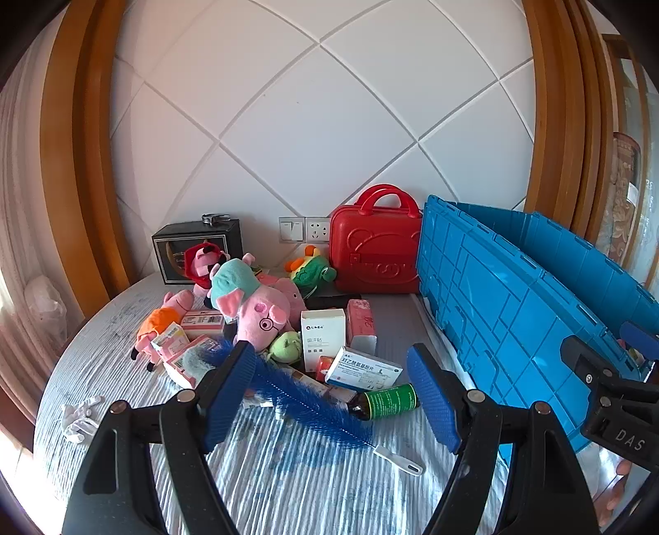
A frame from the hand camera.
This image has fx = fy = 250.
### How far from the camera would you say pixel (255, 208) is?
approximately 725 millimetres

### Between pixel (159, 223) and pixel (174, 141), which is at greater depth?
pixel (159, 223)

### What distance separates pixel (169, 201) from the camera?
approximately 633 millimetres

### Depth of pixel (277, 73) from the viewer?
approximately 538 millimetres

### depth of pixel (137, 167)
approximately 546 millimetres

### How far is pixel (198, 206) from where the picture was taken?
approximately 671 millimetres

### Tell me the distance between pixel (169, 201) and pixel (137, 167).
approximately 161 millimetres

